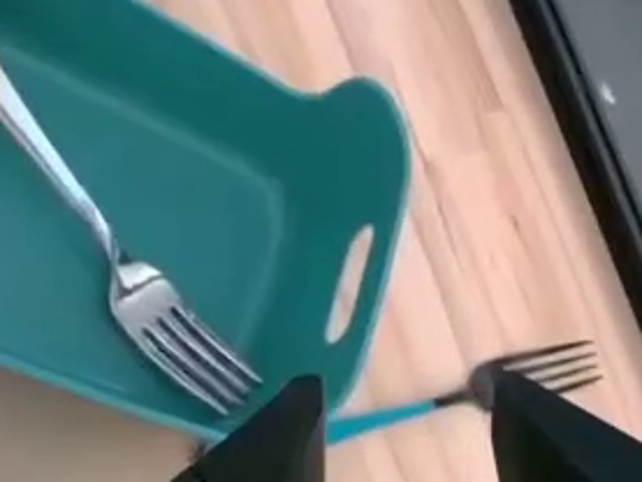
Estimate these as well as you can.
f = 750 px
Guess how far the point at (622, 8) is from the lens. I need it in millimeters. Just the number. Answer: 2001
What's the distance to the orange-handled fork near (42, 165) from the camera position? I need it in millimeters. Just the number. Answer: 268
I need the actual distance from the teal tray near (307, 154) to the orange-handled fork near (42, 165), not the on-screen one. I need it in millimeters. Just the number. Answer: 102
What's the spatial distance between the point at (392, 22) and the point at (534, 323)? I need it in millimeters. Just the number. Answer: 178
Range to the point at (534, 323)? I need it in millimeters. Just the number. Answer: 391
What is the Euclidean distance between the point at (518, 432) and the point at (592, 339)? I need it in millimeters. Just the number. Answer: 340
The point at (392, 22) further away than the teal tray near (307, 154)? Yes or no? Answer: yes
